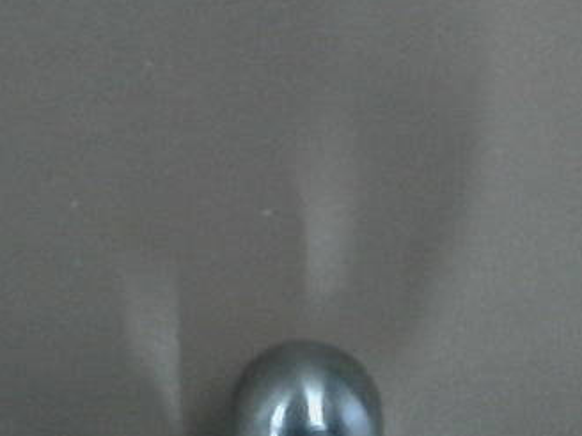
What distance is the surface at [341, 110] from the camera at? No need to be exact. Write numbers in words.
Fifteen centimetres.
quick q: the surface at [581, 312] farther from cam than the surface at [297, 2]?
Yep.
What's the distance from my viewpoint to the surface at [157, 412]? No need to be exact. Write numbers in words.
Sixteen centimetres.
